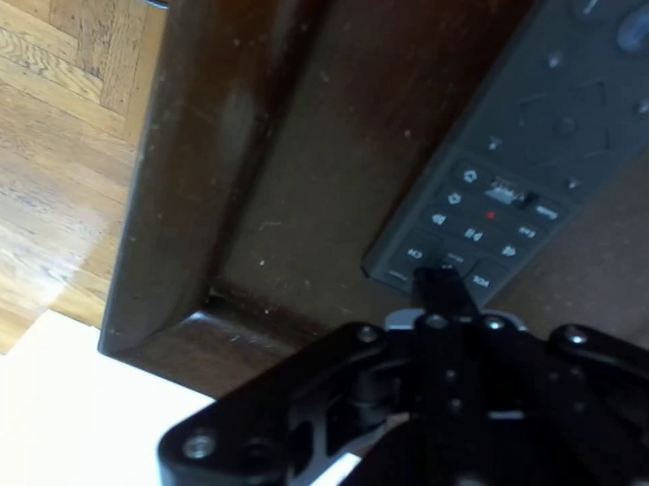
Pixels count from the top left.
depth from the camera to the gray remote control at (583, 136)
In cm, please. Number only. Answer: 12.8
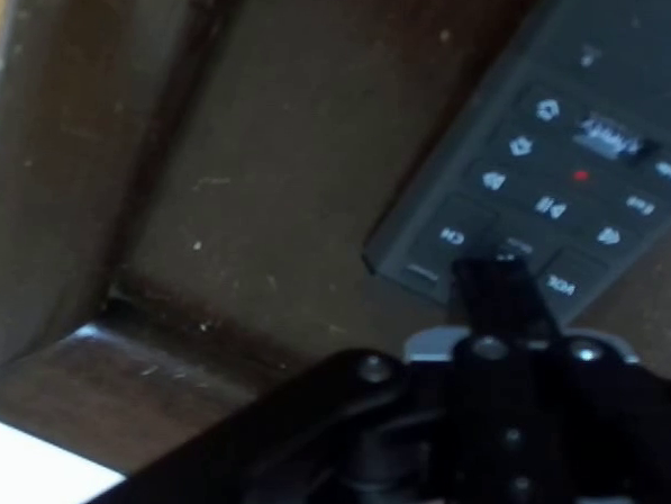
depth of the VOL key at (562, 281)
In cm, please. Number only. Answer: 16.8
